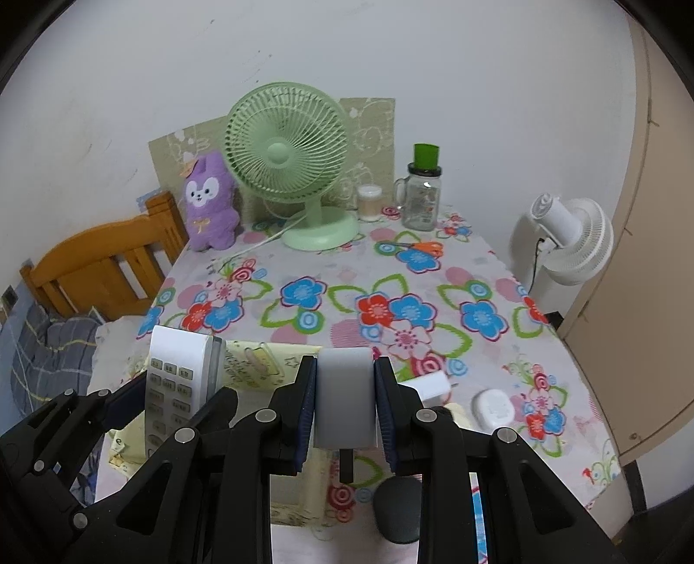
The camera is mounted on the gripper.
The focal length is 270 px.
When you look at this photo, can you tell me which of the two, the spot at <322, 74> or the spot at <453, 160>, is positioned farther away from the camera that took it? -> spot at <453, 160>
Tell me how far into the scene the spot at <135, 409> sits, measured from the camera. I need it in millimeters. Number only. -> 97
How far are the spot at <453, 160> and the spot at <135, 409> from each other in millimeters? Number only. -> 743
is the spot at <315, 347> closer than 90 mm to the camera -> No.
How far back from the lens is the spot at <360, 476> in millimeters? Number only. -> 214
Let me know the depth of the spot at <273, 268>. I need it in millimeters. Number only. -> 483
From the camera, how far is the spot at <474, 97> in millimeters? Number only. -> 489
